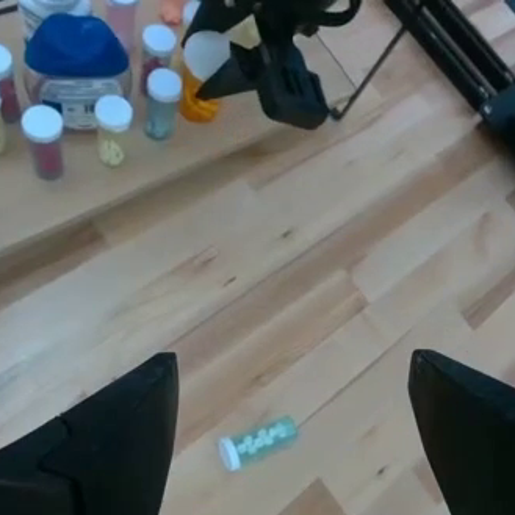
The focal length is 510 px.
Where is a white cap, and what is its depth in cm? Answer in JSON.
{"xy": [111, 110], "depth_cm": 36.5}
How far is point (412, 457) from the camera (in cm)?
45.8
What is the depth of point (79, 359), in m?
0.408
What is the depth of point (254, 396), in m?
0.437
